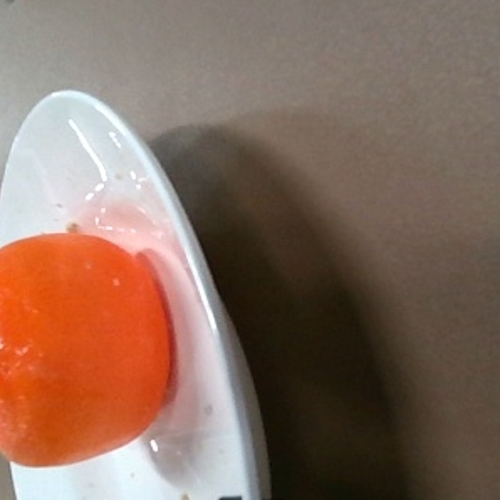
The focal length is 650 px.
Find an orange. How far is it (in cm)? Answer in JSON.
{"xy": [62, 324], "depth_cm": 18.9}
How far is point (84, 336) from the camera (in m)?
0.191
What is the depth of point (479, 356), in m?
0.121
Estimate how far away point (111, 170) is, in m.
0.203
